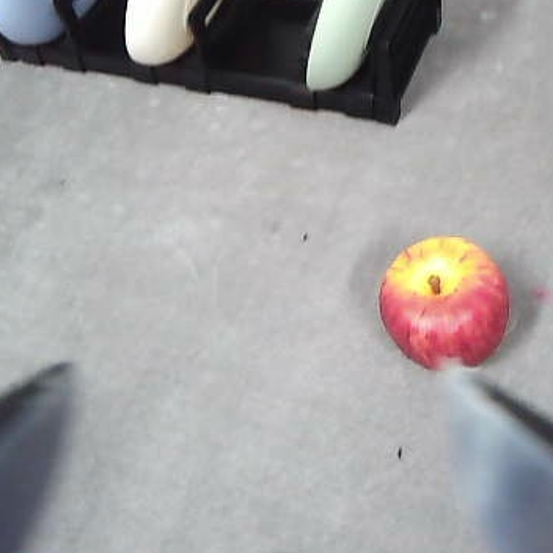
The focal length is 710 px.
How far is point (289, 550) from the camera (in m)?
0.382
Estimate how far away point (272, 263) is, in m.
0.490
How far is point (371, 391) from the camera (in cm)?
42.4
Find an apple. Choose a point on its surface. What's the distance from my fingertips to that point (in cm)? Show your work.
Where the fingertips would meet: pixel (272, 379), depth ~ 13.4 cm
Apple: pixel (443, 291), depth ~ 38.7 cm
Ahead = object depth - fingertip depth = 38.7 - 13.4 = 25.3 cm
Right of the fingertips ~ 9.3 cm
Down from the fingertips ~ 0.1 cm
Straight-line distance = sqrt(ahead**2 + right**2 + down**2) = sqrt(25.3**2 + 9.3**2 + 0.1**2) = 27.0 cm
